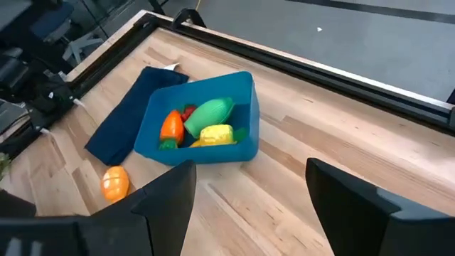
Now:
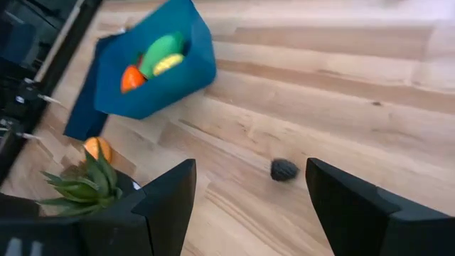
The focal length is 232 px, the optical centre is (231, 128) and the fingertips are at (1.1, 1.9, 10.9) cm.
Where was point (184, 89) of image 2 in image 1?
[223, 159]
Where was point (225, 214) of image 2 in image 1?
out of view
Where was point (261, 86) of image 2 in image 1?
[298, 185]
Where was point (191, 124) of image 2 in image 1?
[221, 194]
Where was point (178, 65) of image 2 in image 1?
[230, 144]
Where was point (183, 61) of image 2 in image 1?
[236, 142]
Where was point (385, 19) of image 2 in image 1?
[427, 172]
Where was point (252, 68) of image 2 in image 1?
[291, 162]
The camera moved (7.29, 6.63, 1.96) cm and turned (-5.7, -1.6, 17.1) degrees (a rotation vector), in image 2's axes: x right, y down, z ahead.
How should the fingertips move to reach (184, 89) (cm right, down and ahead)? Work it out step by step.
In image 1: (223, 159)
Lens distortion: small
Without the rotation = (223, 159) rotated by (5.7, 1.6, -17.1) degrees = (235, 136)
Shift in x = 235 - 184 = 51 px
Pixels from centre = 235 - 231 = 4 px
Depth = (focal length * move right - pixels from centre * move ahead) / shift = (232 * 7.29 - 4 * 1.96) / 51 = (1691.28 - 7.84) / 51 = 1683.44 / 51 = 33.0 cm
Right of the camera ≈ -6.8 cm
Down from the camera ≈ -5.4 cm
Offset = (right, down, depth) - fingertips = (-6.8, -5.4, 33.0) - (1.1, 1.9, 10.9) = (-7.9, -7.3, 22.1) cm
Between the fingers? no
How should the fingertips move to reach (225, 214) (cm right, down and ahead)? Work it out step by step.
In image 1: out of view, so can't triangulate
Depth by eye ≈ 25.3 cm
Right of the camera ≈ -0.8 cm
Down from the camera ≈ 9.5 cm
Offset = (right, down, depth) - fingertips = (-0.8, 9.5, 25.3) - (1.1, 1.9, 10.9) = (-1.9, 7.6, 14.4) cm
Between the fingers? no
